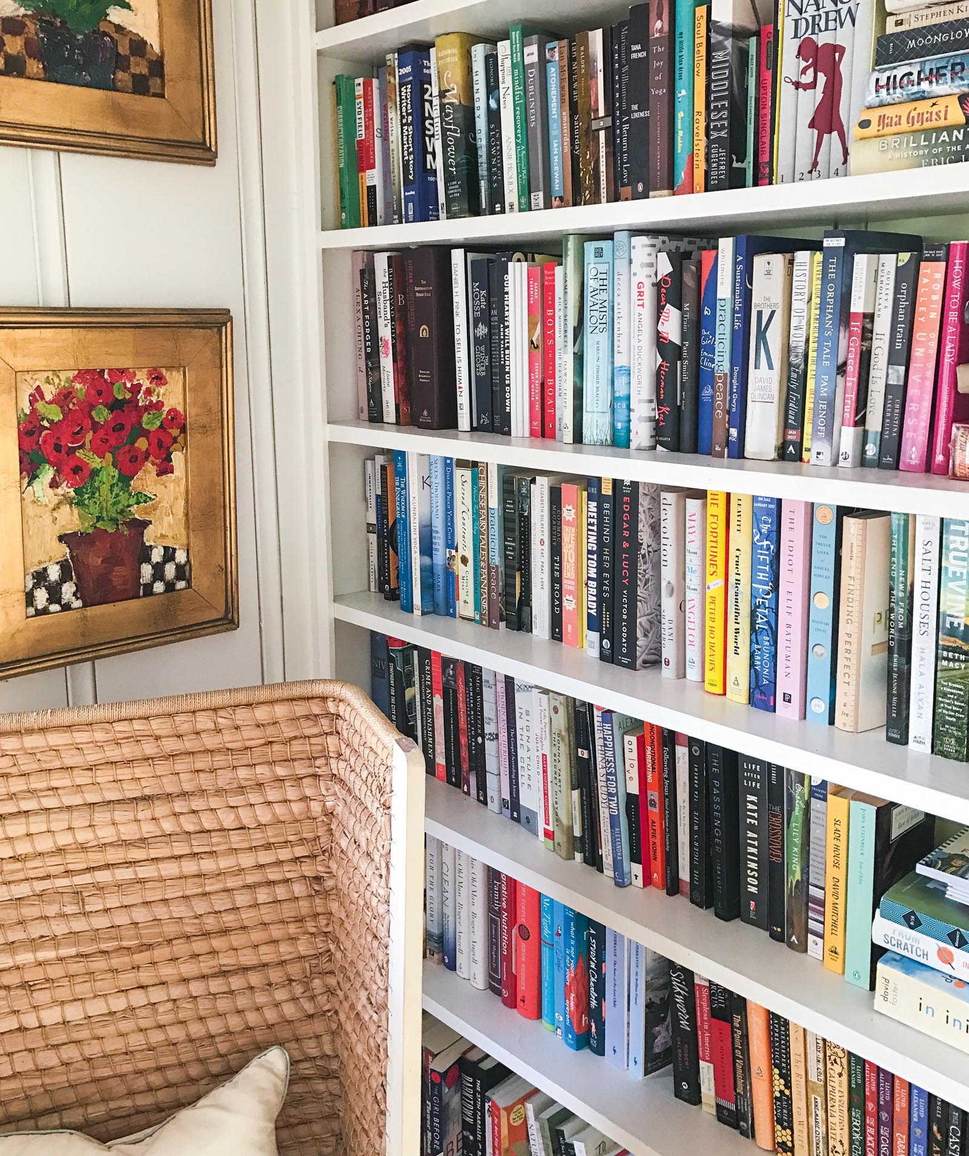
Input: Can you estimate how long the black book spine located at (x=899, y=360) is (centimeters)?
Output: 20
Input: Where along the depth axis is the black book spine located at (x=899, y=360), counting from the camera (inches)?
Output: 63
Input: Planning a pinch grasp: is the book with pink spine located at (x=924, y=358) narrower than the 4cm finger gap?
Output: yes
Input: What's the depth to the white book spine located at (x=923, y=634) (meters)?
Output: 1.61
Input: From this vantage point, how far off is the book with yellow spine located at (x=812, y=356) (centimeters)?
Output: 165
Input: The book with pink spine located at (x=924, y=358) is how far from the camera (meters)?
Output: 1.58
